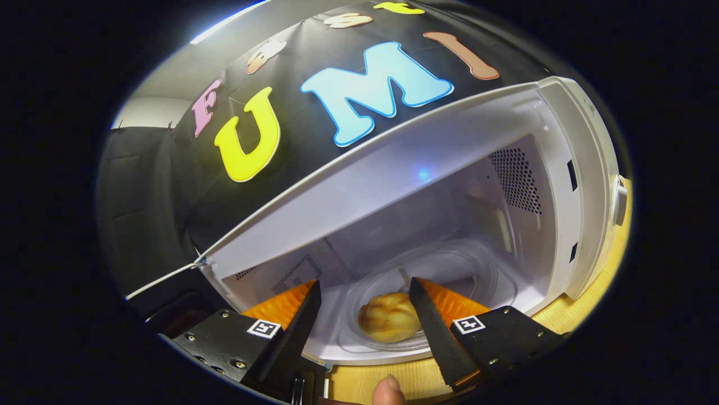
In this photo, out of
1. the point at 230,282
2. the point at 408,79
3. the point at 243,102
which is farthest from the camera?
the point at 243,102

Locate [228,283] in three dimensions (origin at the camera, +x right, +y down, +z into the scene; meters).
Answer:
(-0.116, 0.072, 0.113)

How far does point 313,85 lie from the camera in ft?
1.234

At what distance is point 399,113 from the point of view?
0.368 meters

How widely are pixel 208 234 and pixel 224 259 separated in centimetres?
67.1

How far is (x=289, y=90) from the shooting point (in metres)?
0.392

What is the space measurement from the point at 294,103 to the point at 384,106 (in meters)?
0.247

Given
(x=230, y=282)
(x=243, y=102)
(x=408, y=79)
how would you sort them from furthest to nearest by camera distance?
(x=243, y=102) → (x=408, y=79) → (x=230, y=282)

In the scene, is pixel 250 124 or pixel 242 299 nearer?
pixel 242 299

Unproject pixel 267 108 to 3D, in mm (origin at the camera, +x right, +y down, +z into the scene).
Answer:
(-290, -348, 413)

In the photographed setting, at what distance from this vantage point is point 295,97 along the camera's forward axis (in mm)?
394

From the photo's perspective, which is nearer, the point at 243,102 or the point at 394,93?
the point at 394,93

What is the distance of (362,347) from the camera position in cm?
14.8

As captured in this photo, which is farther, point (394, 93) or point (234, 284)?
point (394, 93)

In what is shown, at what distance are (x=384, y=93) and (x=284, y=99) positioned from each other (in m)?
0.284

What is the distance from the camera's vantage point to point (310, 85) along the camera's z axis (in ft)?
1.239

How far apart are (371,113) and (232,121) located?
1.602 ft

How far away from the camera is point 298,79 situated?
38.0cm

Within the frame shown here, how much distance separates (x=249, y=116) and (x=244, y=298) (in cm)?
59.4

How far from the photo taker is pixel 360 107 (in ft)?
1.237

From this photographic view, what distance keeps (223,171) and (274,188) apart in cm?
24.4

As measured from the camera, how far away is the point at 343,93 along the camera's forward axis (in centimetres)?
37.2

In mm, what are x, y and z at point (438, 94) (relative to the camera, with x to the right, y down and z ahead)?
(180, -321, 338)
